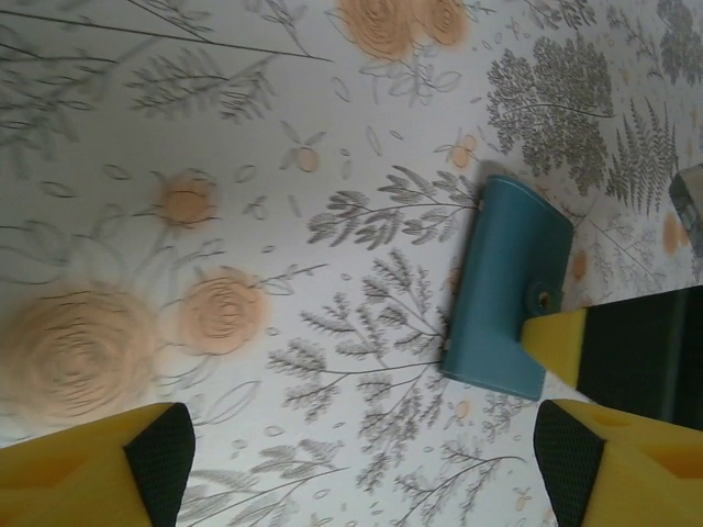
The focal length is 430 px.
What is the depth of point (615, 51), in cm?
31.8
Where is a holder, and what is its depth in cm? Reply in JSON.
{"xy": [500, 280], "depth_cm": 21.1}
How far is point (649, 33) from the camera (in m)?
0.356
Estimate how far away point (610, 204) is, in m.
0.319
